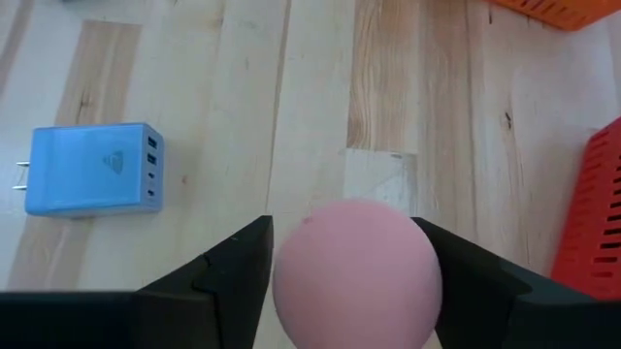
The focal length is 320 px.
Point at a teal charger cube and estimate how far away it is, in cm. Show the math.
Pixel: (95, 166)
Endpoints: (92, 125), (97, 214)
Size in pixels = √((97 − 92)² + (214 − 125)²) = 89 px
Actual size ≈ 4.6 cm
Distance = focal length × actual size ÷ size in pixels = 320 × 4.6 ÷ 89 = 16.5 cm
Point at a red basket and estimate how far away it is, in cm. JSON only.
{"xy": [587, 263], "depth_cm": 15.4}
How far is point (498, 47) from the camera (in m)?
0.21
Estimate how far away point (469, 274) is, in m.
0.07
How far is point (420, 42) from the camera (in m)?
0.21
